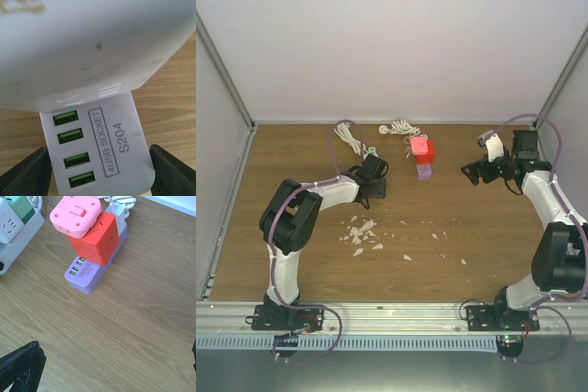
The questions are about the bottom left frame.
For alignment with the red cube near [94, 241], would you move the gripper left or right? left
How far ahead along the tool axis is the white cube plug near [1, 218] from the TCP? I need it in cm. 22.3 cm
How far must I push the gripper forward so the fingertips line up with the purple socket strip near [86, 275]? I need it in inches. 7.3 in
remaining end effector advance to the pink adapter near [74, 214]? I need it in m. 0.172 m
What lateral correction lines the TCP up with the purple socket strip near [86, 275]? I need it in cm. left 5.3 cm
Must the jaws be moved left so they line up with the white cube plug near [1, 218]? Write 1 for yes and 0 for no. 1
